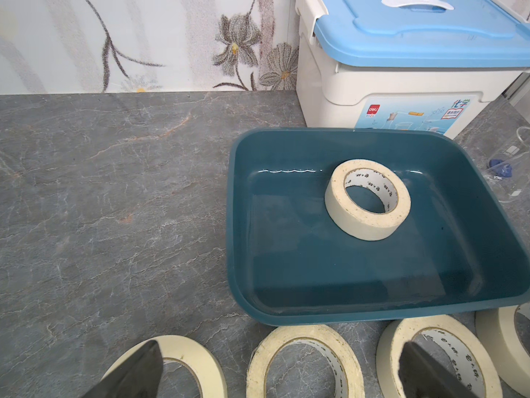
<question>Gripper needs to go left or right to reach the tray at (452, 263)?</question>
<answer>right</answer>
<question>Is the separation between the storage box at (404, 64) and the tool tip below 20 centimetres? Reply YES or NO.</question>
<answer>NO</answer>
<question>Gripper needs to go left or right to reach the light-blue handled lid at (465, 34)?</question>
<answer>right</answer>
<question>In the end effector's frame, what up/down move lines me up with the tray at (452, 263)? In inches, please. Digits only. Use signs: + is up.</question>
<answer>-4.9</answer>
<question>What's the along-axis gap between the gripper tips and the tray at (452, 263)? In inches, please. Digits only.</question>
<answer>8.6</answer>
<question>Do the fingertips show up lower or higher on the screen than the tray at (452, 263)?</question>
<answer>lower</answer>
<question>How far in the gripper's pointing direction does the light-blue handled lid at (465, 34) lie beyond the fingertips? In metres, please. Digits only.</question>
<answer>0.319</answer>
